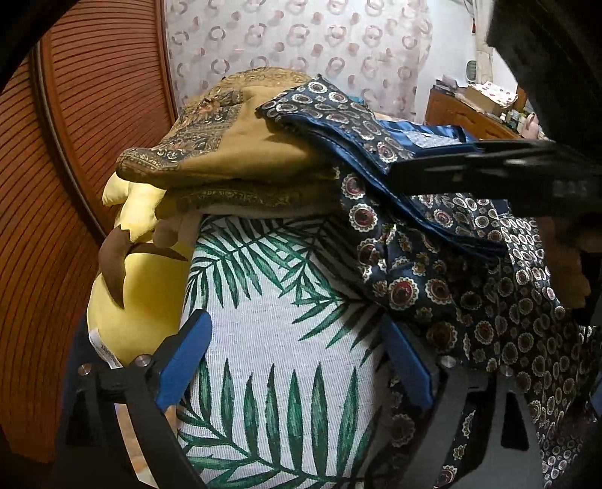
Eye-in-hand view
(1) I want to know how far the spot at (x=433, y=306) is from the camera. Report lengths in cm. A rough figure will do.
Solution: 9 cm
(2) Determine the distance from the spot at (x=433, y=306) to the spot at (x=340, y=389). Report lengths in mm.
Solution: 57 mm
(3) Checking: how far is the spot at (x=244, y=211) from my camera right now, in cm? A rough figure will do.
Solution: 15 cm
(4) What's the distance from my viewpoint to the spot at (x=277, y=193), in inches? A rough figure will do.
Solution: 6 in
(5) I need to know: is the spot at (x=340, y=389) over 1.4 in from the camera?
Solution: Yes
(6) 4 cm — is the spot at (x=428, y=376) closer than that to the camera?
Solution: No
